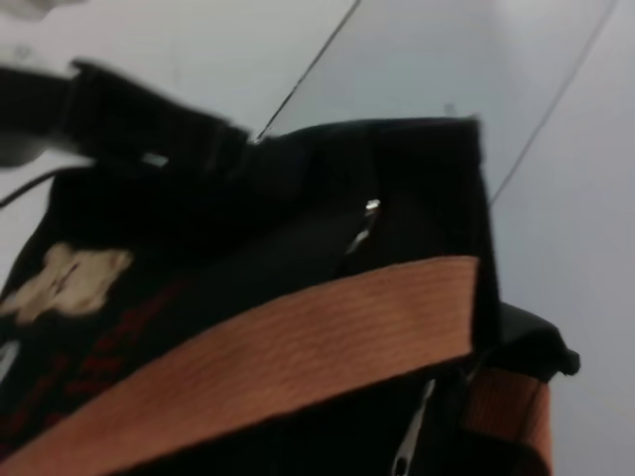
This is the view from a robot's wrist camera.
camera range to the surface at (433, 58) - 0.726 m
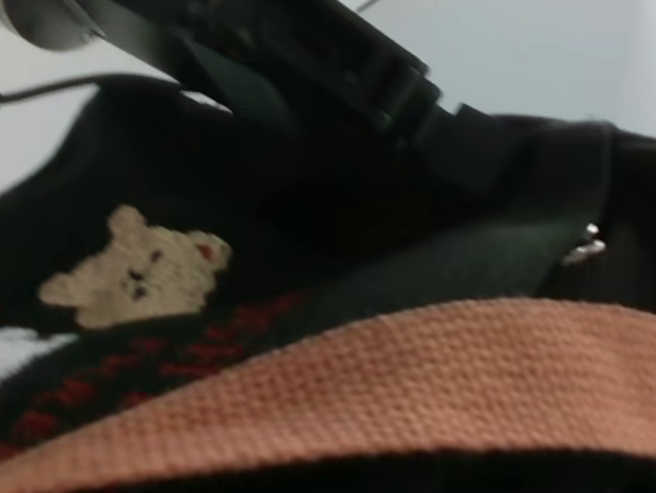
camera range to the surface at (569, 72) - 0.740 m
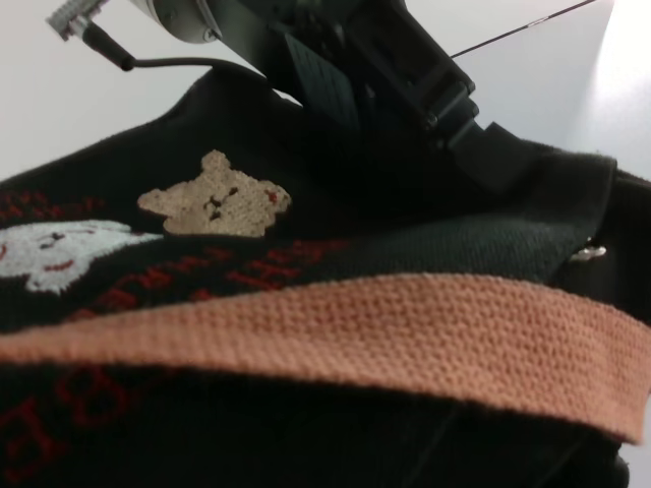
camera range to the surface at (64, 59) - 0.669 m
